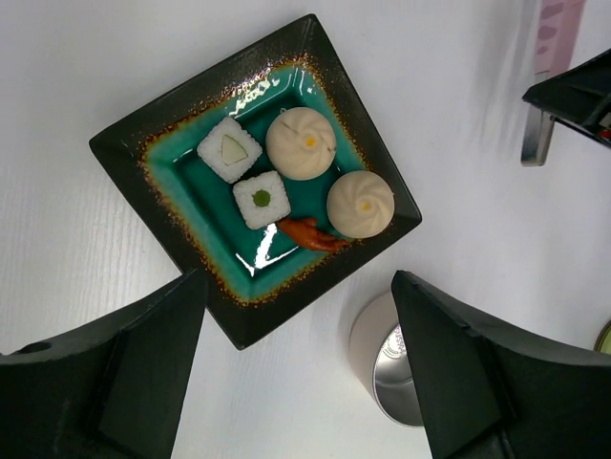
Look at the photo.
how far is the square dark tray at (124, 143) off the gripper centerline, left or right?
Best guess: 136 millimetres to the left.
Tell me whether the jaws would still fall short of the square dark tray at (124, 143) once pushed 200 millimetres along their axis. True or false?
false
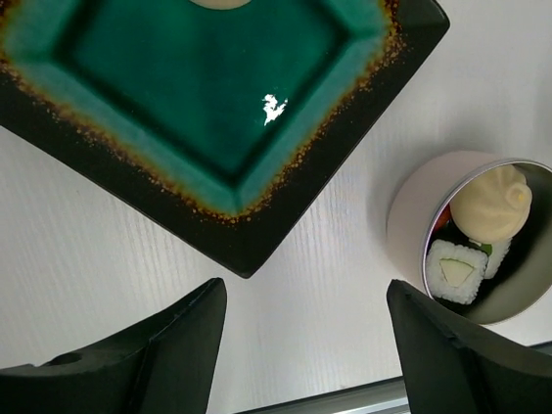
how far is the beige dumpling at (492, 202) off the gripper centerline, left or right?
Best guess: 115 millimetres to the right.
